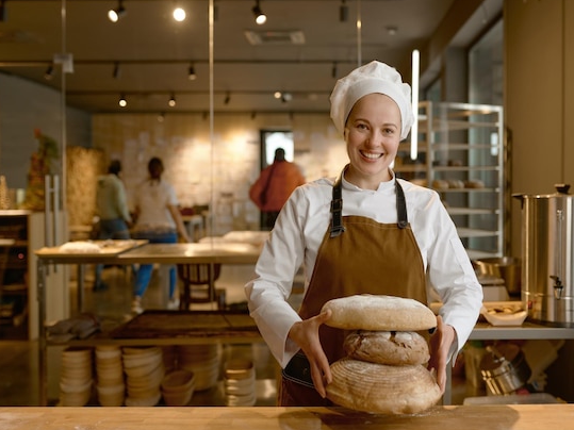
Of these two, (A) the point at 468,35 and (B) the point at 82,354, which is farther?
(A) the point at 468,35

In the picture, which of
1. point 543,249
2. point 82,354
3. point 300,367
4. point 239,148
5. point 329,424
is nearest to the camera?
point 329,424

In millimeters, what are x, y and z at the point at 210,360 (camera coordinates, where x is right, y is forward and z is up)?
(-508, 4079, -962)

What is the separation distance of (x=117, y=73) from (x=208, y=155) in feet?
3.25

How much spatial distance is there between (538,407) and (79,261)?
2.88 meters

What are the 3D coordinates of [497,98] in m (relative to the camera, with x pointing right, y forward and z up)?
(1.37, 4.04, 0.76)

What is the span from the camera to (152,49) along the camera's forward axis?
4.62 m

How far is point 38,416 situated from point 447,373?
4.50ft

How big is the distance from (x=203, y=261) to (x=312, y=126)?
4.53 feet

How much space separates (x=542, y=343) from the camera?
2.99 meters

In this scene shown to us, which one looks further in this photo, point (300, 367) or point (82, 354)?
point (82, 354)

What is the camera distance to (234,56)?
4521mm

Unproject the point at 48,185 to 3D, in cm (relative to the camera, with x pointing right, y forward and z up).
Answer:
(-161, 414, 20)

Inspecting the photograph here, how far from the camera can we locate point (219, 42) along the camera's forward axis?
4.44 metres

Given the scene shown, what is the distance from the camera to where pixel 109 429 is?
49.6 inches

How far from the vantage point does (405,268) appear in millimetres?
1545

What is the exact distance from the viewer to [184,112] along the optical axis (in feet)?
14.7

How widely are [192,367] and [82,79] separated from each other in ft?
7.54

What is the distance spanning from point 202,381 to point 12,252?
2594 mm

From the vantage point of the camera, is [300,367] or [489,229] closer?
[300,367]

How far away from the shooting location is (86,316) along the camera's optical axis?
3.79 m

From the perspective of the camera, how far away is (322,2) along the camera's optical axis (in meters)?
4.68

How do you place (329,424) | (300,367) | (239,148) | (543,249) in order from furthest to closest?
(239,148) → (543,249) → (300,367) → (329,424)
